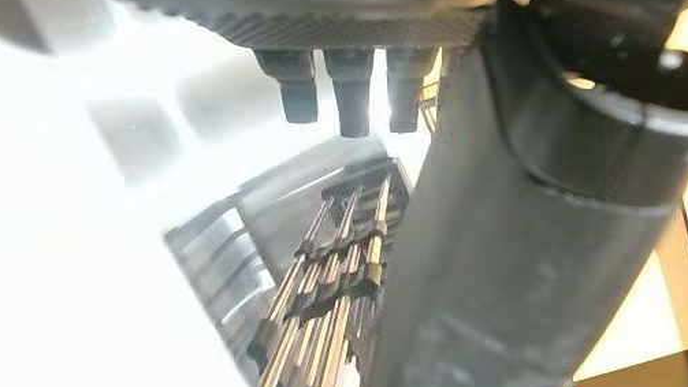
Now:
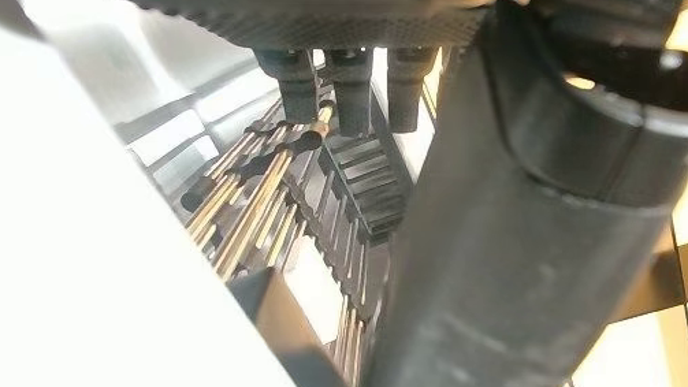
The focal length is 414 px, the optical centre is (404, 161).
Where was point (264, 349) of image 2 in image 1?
out of view
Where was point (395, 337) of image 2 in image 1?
on the gripper
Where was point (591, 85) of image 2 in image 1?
on the gripper
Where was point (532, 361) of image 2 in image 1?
on the gripper
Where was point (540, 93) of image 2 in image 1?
on the gripper
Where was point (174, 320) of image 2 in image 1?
out of view
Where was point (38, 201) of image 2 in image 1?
out of view
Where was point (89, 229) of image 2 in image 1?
out of view
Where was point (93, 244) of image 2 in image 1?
out of view
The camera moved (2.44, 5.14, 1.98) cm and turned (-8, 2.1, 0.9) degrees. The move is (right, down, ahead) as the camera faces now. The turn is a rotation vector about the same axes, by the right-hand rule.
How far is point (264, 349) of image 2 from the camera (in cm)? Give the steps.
In image 1: out of view, so can't triangulate
Depth by eye: about 10.4 cm
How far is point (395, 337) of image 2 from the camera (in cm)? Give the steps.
In image 1: it moves with the camera, so can't triangulate
Depth by eye: about 7.0 cm
